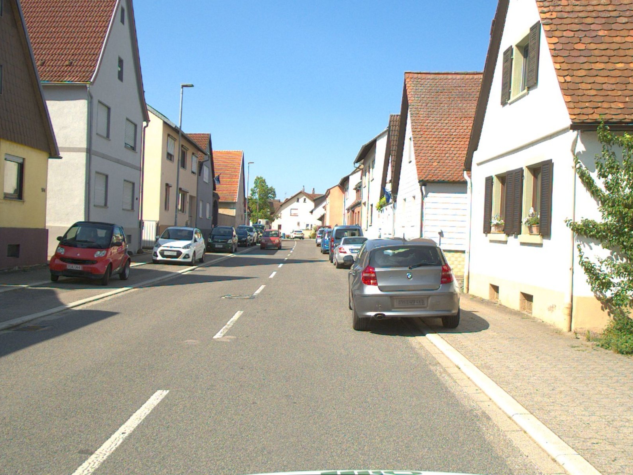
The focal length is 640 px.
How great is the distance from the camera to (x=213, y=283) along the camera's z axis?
19036mm

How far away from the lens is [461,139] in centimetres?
2422

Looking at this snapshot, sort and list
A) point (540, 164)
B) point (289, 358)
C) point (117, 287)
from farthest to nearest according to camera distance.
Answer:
point (117, 287) → point (540, 164) → point (289, 358)

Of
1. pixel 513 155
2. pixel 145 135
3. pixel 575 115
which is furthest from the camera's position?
pixel 145 135

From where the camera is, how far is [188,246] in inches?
1045

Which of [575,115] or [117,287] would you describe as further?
[117,287]

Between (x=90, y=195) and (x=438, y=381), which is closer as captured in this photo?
(x=438, y=381)

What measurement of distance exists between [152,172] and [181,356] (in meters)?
31.0

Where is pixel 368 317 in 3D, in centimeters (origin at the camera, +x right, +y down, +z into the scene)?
(83, 119, 1001)

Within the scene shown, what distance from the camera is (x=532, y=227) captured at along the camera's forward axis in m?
11.9

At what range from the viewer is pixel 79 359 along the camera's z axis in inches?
308

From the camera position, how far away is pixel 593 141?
9832 millimetres

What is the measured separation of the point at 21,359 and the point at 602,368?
680 centimetres

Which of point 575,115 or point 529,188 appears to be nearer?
point 575,115

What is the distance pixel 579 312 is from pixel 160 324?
6745 mm

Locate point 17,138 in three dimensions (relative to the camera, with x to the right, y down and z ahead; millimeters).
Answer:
(-8731, -2755, 18931)

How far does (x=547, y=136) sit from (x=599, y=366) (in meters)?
5.35

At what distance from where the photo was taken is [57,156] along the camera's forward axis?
2139 cm

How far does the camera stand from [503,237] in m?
13.7

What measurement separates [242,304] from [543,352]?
23.1 feet

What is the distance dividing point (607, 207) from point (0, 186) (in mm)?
15963

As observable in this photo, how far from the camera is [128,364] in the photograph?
7.36 m

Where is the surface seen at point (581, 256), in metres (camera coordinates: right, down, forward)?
(4.15, 0.28, 9.89)
